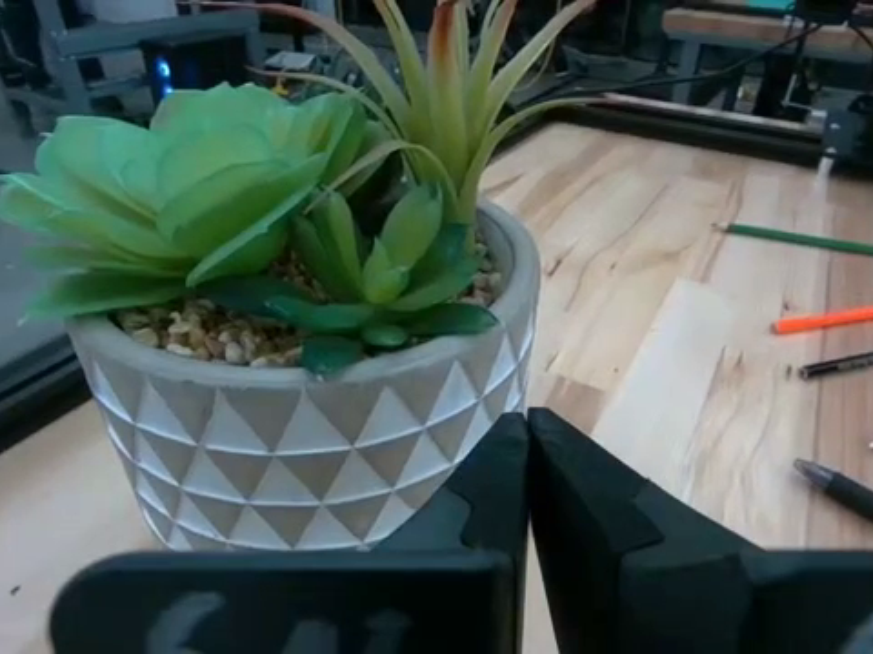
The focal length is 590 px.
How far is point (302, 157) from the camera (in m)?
0.137
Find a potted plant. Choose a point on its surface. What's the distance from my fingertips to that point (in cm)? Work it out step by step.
Where the fingertips would meet: at (522, 435), depth ≈ 11.0 cm
Potted plant: at (293, 289), depth ≈ 14.1 cm
Forward = object depth - fingertip depth = 14.1 - 11.0 = 3.1 cm
Right of the fingertips ≈ -5.2 cm
Down from the fingertips ≈ -2.9 cm
Straight-line distance = √(forward² + right² + down²) = √(3.1² + (-5.2)² + (-2.9)²) = 6.7 cm
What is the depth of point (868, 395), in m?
0.322
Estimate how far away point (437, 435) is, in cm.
14.2
